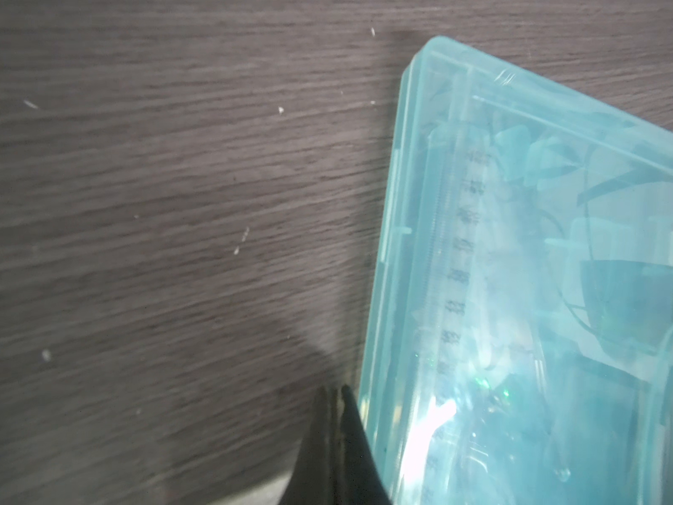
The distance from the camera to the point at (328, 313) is 9.5cm.
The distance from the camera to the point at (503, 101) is 10.2cm.
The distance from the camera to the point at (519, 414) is 10.6cm.
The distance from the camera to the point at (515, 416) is 10.5cm.
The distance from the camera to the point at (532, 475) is 10.8cm.
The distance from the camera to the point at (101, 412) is 7.5cm.
